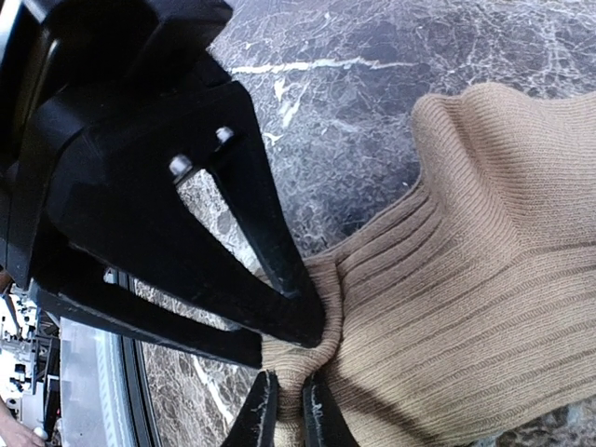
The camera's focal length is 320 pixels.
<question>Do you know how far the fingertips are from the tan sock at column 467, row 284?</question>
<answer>~0.062 m.</answer>
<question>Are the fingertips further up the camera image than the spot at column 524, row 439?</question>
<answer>Yes.</answer>
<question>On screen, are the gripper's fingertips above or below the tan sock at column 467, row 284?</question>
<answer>Below.</answer>
